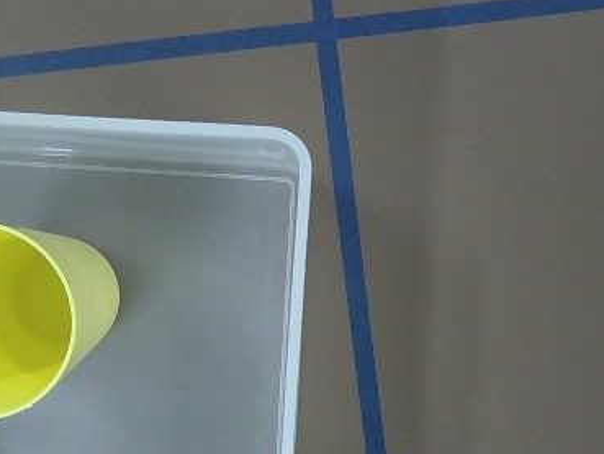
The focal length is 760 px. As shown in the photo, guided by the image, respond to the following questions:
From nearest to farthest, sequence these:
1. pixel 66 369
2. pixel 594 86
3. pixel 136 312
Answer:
pixel 66 369 < pixel 594 86 < pixel 136 312

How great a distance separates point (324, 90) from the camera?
373mm

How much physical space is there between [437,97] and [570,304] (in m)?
0.121

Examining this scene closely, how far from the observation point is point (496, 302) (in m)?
0.367

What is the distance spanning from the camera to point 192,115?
1.243ft

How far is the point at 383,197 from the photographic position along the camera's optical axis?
0.371m

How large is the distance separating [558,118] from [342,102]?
0.106 metres

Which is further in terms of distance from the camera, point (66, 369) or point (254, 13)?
point (254, 13)

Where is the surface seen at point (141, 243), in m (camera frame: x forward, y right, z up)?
(0.383, -0.078, -0.008)

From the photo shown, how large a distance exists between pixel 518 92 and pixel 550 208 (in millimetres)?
59

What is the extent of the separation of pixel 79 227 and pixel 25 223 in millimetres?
26

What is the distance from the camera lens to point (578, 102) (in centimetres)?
36.1

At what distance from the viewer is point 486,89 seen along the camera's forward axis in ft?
1.197

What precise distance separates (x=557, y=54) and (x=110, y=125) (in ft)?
0.700

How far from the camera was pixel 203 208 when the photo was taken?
37.9cm

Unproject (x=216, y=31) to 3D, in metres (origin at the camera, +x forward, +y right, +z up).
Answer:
(0.377, -0.041, 0.094)

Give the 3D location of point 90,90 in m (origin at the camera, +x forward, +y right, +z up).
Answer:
(0.384, -0.101, 0.066)

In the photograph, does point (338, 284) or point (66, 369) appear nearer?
point (66, 369)

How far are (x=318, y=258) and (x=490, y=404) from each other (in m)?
0.112

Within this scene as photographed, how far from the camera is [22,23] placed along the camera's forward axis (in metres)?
0.385

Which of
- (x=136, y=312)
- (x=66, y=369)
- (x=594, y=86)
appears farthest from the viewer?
(x=136, y=312)

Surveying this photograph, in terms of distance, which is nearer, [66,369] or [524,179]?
[66,369]

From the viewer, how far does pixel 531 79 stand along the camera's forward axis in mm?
363
